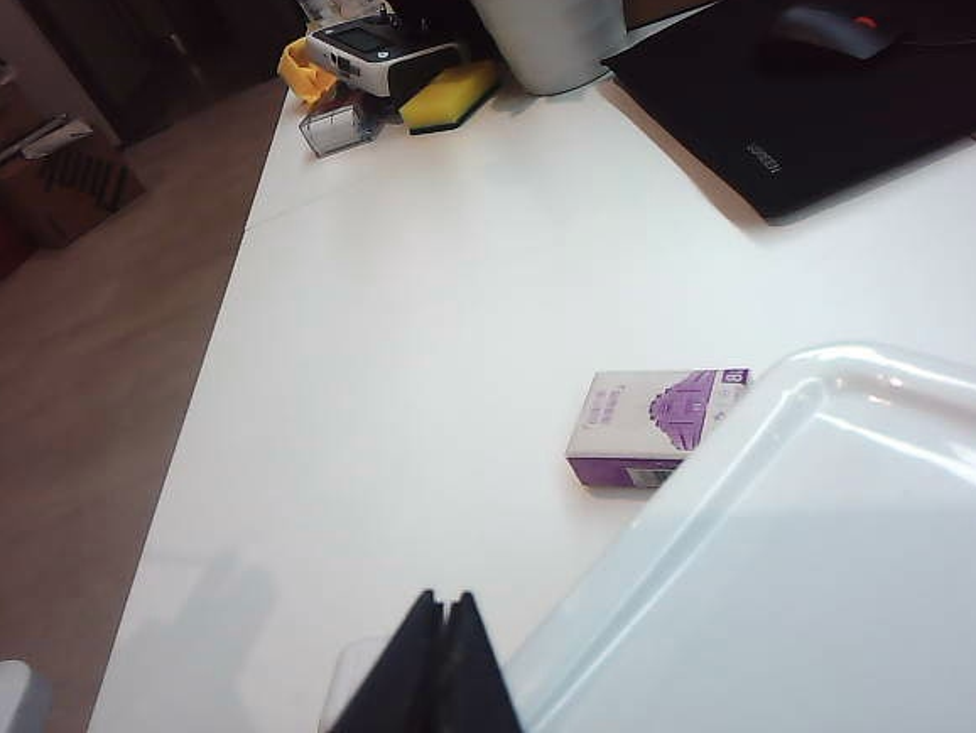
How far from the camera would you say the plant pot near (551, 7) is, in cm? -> ~71.6cm
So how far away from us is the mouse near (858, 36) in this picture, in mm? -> ~523mm
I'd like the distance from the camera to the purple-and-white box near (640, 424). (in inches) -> ~13.3in
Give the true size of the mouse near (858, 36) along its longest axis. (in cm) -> ~8.5cm
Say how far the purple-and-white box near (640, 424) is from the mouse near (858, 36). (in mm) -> ~351mm
